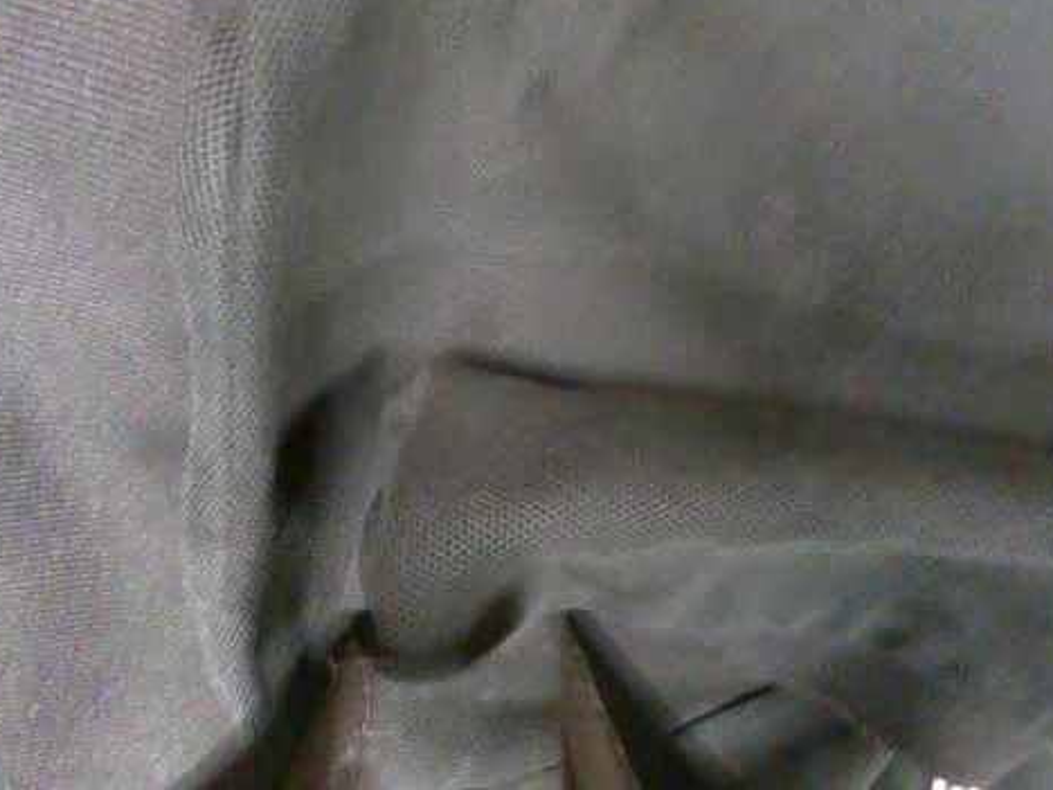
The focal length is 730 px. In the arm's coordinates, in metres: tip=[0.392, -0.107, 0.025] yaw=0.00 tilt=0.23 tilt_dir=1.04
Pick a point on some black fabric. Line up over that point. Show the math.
Black fabric: at (651, 250)
Spot straight below the gripper: (450, 573)
Gap right in the picture ≈ 0.034 m
Gap up in the picture ≈ 0.049 m
Picture right, in the arm's axes = (cos(yaw), sin(yaw)) = (cos(0.00), sin(0.00)) = (1.000, 0.000)
Picture up, in the arm's axes = (-sin(yaw), cos(yaw)) = (0.000, 1.000)
Move = gap right × picture right + gap up × picture up = 0.034 × (1.000, 0.000) + 0.049 × (0.000, 1.000) = (0.034, 0.049) m
Goal = tip + move = (0.392, -0.107) + (0.034, 0.049) = (0.426, -0.058) m
Distance to move = √(0.034² + 0.049²) = 0.060 m
Lined up before moving (within 0.02 m)? 0.060 ≥ 0.02, so no
